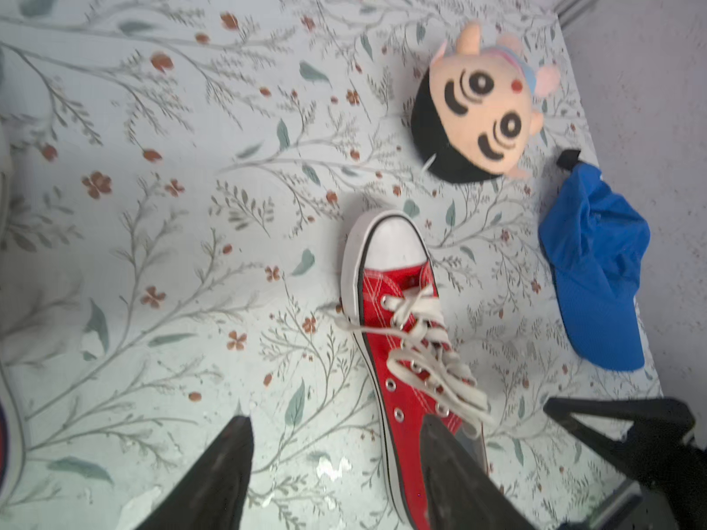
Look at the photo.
Estimate the real-world distance between the spot at pixel (x=145, y=328) and the spot at pixel (x=210, y=262).
[a] 9.0 centimetres [b] 5.5 centimetres
-> b
Estimate the real-world distance between the spot at pixel (x=425, y=61) and the spot at pixel (x=628, y=262).
[a] 122.4 centimetres [b] 214.5 centimetres [c] 39.9 centimetres [d] 69.9 centimetres
-> c
Estimate the real-world distance between the spot at pixel (x=349, y=421) and the spot at pixel (x=142, y=412).
[a] 14.2 centimetres [b] 8.7 centimetres [c] 23.1 centimetres
-> a
